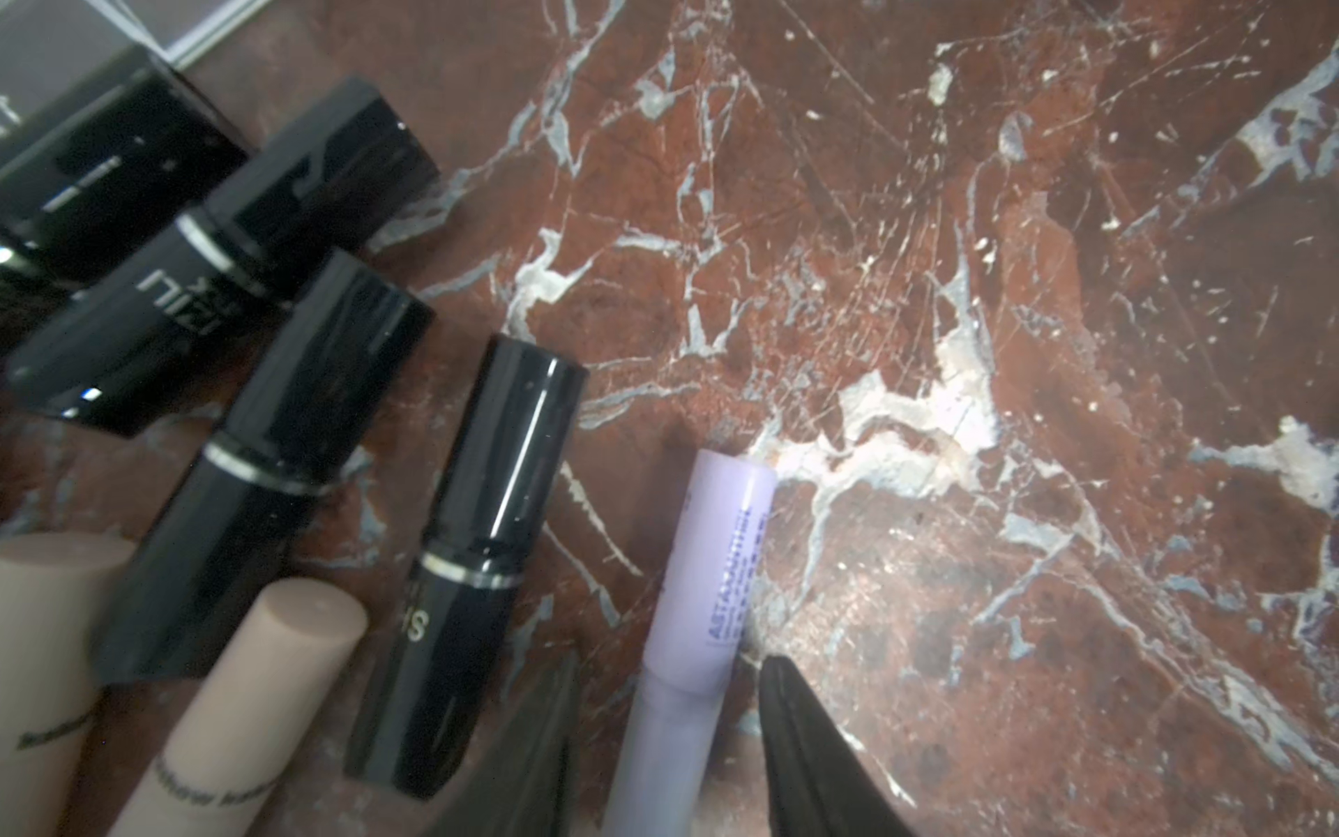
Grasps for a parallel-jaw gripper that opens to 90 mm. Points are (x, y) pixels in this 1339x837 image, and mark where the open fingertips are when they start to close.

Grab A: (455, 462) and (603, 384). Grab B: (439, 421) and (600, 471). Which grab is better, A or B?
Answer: B

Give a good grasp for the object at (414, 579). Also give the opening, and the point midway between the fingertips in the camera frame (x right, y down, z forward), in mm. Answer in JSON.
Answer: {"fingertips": [[384, 511], [586, 582]], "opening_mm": 42, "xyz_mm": [-37, 25, 95]}

